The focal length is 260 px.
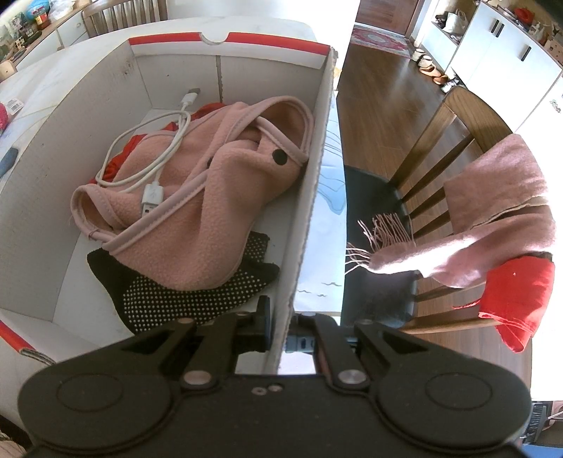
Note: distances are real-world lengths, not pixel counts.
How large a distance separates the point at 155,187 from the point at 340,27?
4.297ft

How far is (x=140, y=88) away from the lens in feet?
0.779

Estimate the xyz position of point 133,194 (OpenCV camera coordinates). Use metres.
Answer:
(-0.101, -0.034, 0.164)

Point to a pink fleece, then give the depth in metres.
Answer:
(218, 197), 0.160 metres

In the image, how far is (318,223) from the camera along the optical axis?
0.760ft

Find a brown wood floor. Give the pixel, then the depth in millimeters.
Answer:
(384, 102), 1455 millimeters

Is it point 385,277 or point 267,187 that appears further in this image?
point 385,277

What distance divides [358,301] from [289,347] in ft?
1.497

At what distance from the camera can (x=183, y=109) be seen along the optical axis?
0.228 metres

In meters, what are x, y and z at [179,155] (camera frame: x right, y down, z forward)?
(-0.076, -0.067, 0.187)

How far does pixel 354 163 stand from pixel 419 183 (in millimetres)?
674

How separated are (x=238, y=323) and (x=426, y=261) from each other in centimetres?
47.0

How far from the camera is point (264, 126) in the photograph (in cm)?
18.4

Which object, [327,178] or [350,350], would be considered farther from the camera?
[327,178]

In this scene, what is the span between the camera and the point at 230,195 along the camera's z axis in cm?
16.6

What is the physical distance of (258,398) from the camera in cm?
5.0

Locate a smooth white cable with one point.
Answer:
[155,169]

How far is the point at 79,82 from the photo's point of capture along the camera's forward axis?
0.503 ft

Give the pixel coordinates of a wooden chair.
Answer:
(454, 141)

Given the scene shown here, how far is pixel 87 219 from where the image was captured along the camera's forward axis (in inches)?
6.07

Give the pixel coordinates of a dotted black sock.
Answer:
[183, 296]
